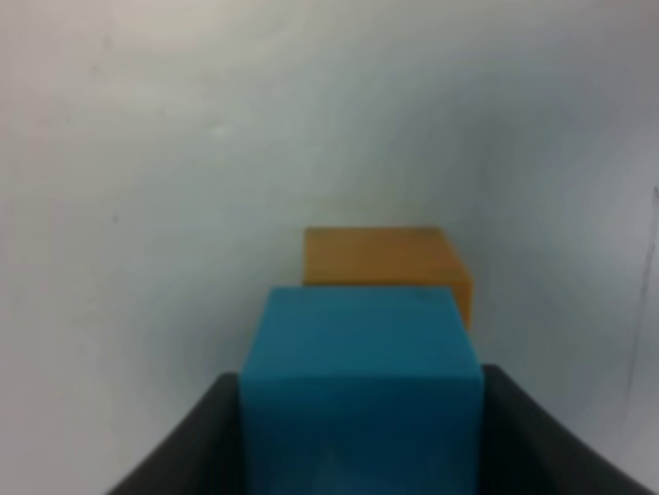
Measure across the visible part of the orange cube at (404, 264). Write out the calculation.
Physical size ≈ 4.7 cm
Edge pixels: (305, 238), (472, 283)
Apparent size = sqrt((472 - 305)^2 + (283 - 238)^2) = 173 px
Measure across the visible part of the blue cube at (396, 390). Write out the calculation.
Physical size ≈ 4.5 cm
Edge pixels: (240, 390), (483, 390)
Apparent size = 483 - 240 = 243 px
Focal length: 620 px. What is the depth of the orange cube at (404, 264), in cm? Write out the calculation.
Distance from the camera = focal length * physical size / apparent size = 620 * 4.7 / 173 = 16.8 cm
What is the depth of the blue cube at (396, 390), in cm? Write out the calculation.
Distance from the camera = focal length * physical size / apparent size = 620 * 4.5 / 243 = 11.5 cm
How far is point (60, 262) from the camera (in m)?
0.167
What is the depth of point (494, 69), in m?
0.165
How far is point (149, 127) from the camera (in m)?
0.159
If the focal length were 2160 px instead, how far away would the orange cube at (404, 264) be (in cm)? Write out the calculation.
Distance from the camera = focal length * physical size / apparent size = 2160 * 4.7 / 173 = 58.7 cm
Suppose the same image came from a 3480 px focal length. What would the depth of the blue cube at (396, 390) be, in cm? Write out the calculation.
Distance from the camera = focal length * physical size / apparent size = 3480 * 4.5 / 243 = 64.4 cm
